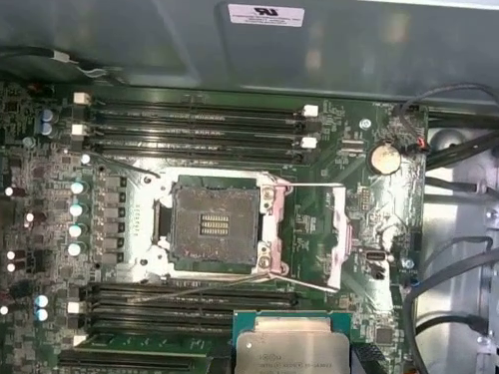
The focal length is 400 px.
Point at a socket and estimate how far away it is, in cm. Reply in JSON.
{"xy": [215, 223], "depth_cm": 26.9}
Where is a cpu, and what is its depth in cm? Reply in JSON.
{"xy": [284, 369], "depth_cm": 14.3}
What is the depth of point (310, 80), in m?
0.243
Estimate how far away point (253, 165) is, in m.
0.271
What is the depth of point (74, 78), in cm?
25.8
